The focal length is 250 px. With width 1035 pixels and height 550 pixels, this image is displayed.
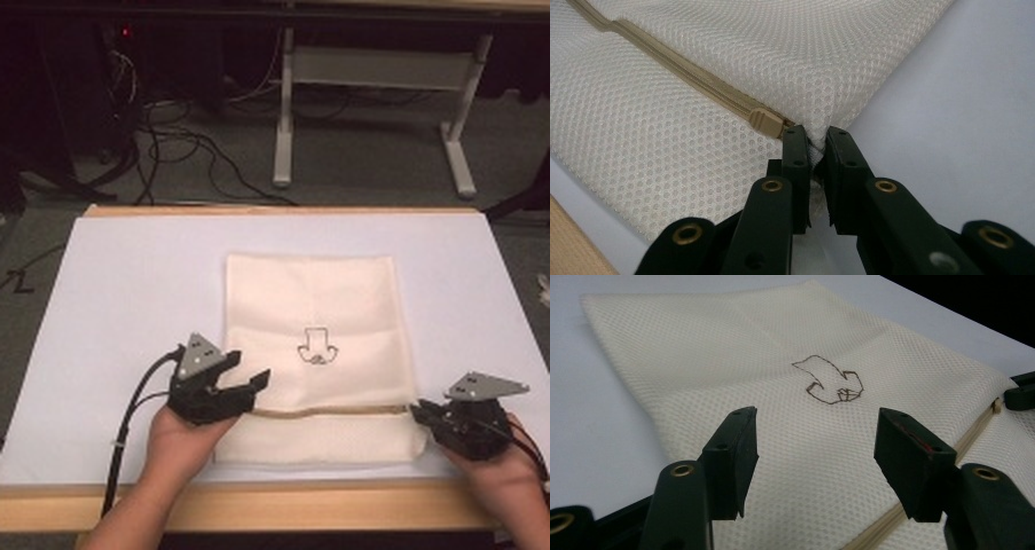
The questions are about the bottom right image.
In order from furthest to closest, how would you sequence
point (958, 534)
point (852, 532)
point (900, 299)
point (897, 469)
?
point (900, 299)
point (852, 532)
point (897, 469)
point (958, 534)

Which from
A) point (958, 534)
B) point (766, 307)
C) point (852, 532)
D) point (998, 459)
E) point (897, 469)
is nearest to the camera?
point (958, 534)

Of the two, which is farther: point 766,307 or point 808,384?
point 766,307

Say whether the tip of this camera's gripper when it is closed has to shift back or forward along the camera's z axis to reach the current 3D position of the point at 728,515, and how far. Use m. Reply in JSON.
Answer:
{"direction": "back", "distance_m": 0.039}

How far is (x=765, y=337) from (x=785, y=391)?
0.09 m

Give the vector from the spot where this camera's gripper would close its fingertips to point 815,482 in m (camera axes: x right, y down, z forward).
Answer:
(0.005, 0.037, 0.044)

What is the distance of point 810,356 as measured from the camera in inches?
9.75

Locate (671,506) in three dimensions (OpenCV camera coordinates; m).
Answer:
(-0.027, 0.021, 0.055)

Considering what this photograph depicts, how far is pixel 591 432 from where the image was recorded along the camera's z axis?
16.0 cm

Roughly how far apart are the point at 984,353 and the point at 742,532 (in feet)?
1.26

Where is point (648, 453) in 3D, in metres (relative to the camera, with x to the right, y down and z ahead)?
(-0.091, 0.026, 0.157)

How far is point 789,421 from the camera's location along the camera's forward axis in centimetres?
18.6

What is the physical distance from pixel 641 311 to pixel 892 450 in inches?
10.83

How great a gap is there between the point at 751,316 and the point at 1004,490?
0.891 ft

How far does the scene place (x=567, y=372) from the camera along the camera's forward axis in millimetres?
189

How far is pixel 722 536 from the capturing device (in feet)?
0.42

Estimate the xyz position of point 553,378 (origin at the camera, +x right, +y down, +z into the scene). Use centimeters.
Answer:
(-17.6, -2.5, 18.2)

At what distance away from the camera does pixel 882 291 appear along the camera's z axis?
43.1 cm

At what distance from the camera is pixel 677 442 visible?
0.16m

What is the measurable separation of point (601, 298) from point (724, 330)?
120 millimetres

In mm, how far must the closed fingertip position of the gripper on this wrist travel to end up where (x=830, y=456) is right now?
67

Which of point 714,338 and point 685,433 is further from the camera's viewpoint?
point 714,338

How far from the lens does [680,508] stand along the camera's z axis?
54 millimetres

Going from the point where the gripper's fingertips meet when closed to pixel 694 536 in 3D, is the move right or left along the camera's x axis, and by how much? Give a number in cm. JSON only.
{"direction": "left", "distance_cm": 2.8}

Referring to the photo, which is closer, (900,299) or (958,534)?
(958,534)

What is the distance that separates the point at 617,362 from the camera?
0.20m

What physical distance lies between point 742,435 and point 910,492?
56 mm
